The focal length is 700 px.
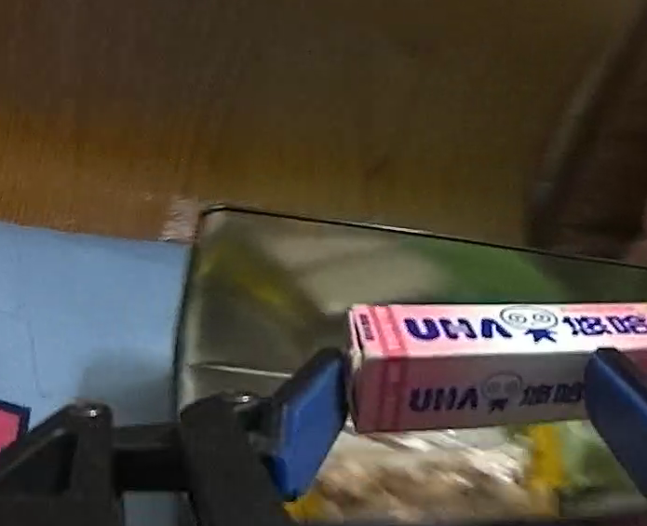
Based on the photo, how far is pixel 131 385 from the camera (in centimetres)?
27.3

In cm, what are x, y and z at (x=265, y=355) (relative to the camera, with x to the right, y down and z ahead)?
(-1.7, 2.6, 19.4)

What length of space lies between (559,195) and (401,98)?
125mm

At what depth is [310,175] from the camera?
1.246 feet

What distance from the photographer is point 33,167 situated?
1.115ft

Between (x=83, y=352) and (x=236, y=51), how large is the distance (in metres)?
0.15

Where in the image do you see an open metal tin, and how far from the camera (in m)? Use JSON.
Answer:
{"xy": [240, 299], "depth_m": 0.209}

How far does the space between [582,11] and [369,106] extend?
0.12 metres

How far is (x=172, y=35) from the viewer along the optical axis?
1.024 feet

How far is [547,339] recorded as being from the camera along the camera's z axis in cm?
14.3

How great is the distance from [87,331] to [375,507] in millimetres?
175

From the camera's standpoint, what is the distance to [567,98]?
366 mm

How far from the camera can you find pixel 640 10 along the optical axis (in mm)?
331

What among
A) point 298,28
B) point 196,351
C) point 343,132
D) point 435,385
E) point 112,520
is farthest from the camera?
point 343,132

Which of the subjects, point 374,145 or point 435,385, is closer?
point 435,385

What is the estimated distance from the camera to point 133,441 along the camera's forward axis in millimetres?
96

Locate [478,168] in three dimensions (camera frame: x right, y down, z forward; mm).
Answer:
(90, -54, 393)

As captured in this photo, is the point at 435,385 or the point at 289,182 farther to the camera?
the point at 289,182
